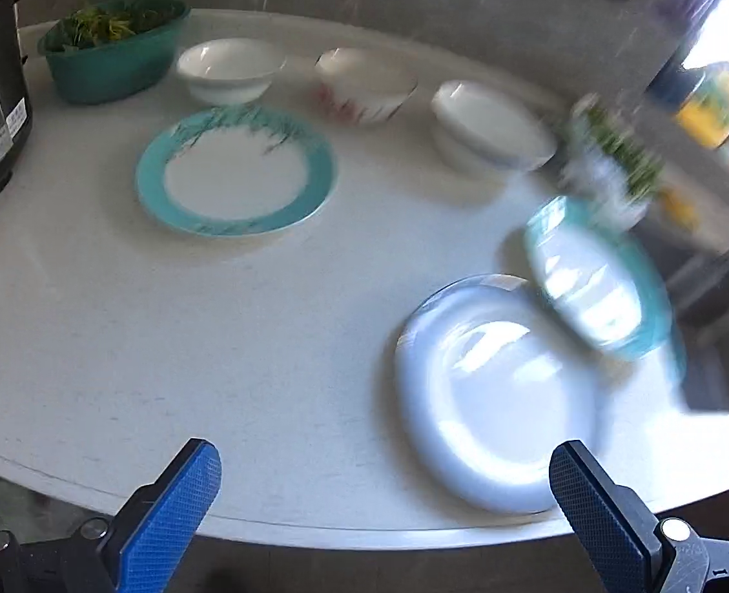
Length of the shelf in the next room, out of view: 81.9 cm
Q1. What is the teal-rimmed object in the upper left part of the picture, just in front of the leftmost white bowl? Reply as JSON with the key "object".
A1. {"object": "plate"}

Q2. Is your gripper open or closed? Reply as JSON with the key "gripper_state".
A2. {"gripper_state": "open"}

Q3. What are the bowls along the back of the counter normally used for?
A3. They are normally used for holding or serving food.

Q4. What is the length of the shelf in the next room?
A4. The shelf in the next room is 81.9 cm long.

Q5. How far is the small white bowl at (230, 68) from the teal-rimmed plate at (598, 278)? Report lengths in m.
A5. 0.504m

